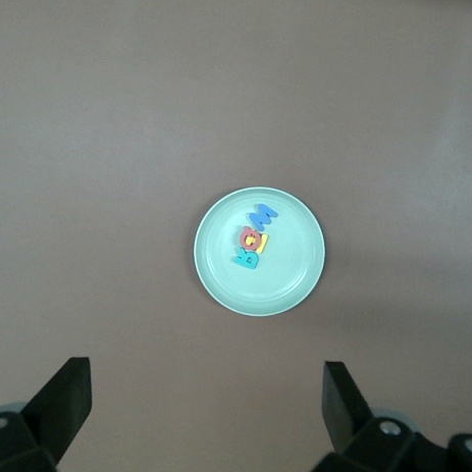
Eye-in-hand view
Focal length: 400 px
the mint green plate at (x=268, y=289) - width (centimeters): 20
